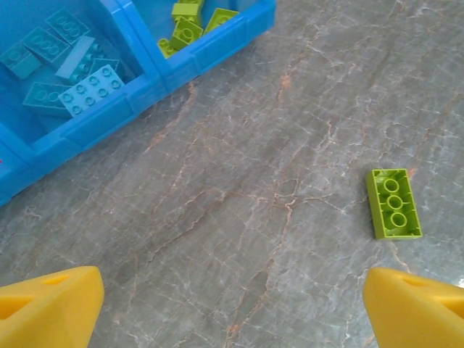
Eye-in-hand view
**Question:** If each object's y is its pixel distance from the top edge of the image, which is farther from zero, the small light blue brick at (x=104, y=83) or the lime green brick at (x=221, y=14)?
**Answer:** the small light blue brick

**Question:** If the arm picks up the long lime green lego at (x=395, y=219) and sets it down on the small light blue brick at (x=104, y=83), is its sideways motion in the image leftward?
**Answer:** yes

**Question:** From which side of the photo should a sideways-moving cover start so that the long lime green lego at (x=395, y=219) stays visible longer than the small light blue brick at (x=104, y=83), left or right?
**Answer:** left

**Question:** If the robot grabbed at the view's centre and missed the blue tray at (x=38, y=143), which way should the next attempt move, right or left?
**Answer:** left

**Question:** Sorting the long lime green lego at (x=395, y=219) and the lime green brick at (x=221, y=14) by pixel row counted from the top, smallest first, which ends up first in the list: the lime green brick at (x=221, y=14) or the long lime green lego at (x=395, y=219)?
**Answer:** the lime green brick

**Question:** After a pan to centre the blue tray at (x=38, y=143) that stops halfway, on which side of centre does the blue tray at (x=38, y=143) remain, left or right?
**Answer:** left

